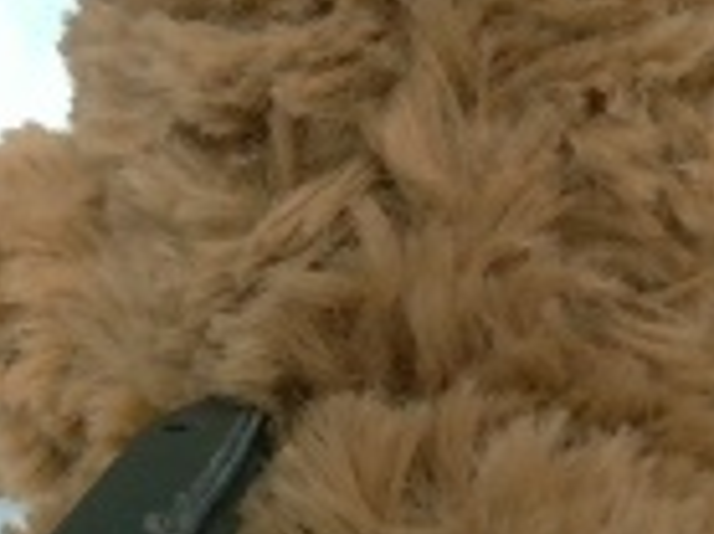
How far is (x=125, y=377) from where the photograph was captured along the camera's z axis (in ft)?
0.370

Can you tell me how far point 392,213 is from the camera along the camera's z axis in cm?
9.5

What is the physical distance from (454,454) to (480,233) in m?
0.018

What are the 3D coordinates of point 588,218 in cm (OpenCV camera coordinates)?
(1.9, -0.4, 9.0)

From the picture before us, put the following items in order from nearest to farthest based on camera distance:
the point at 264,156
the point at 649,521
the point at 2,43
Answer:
the point at 649,521
the point at 264,156
the point at 2,43

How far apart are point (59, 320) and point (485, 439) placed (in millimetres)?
60

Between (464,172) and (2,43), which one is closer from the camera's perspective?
(464,172)

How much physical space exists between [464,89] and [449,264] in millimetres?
15

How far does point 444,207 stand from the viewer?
9.3 centimetres

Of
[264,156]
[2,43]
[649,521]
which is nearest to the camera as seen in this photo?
[649,521]

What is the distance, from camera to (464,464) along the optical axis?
86 millimetres

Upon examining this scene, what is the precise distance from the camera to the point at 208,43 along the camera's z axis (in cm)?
10.2

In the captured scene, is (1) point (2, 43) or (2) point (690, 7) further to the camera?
(1) point (2, 43)

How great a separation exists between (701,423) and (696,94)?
0.027 m

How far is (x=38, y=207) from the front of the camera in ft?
0.449

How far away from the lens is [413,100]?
0.311 ft

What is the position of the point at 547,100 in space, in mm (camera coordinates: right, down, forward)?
(16, -14, 92)

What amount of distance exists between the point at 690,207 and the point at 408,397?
0.091 ft

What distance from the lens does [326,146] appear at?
9.9 centimetres

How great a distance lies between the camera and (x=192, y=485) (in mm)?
83

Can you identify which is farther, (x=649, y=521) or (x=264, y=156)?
(x=264, y=156)

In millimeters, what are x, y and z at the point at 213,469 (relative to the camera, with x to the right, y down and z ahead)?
(-11, 16, 86)
